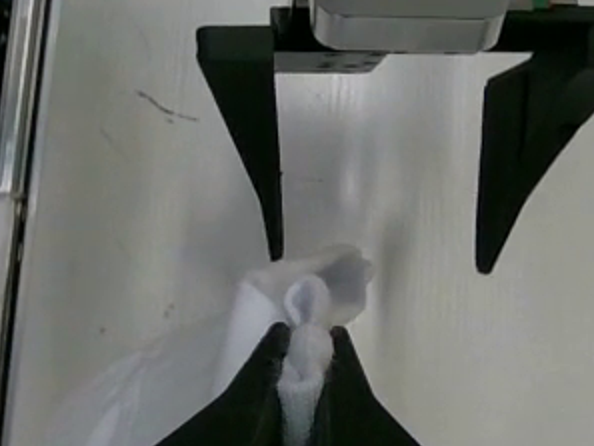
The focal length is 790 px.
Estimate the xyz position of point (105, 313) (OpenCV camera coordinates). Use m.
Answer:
(-0.113, 0.053, 0.470)

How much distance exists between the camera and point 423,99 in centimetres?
50.3

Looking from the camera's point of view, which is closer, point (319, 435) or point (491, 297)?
point (319, 435)

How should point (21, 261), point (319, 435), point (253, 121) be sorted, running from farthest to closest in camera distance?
point (21, 261) → point (253, 121) → point (319, 435)

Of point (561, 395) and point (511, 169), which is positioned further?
point (561, 395)

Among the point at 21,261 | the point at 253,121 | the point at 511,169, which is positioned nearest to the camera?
the point at 253,121

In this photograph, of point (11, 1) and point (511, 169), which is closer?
point (511, 169)

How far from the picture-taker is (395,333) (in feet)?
1.57

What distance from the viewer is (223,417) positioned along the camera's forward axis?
0.10 metres

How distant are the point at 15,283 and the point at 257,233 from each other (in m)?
0.14

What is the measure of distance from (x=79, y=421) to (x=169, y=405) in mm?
53

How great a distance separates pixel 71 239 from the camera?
47.6 cm

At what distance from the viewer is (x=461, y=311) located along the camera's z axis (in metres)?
0.48

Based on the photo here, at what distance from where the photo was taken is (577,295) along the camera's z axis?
489mm

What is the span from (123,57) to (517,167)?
0.30 m

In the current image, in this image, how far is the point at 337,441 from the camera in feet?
0.29

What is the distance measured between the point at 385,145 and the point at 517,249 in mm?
107

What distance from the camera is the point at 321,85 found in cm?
49.9

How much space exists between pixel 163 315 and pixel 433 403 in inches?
6.74

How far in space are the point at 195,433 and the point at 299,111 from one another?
416 millimetres

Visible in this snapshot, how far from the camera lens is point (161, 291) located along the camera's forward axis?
474 mm

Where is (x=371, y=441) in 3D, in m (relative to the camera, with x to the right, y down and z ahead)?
(0.008, 0.025, 0.088)

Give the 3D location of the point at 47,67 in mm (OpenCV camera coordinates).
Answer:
(-153, -96, 492)
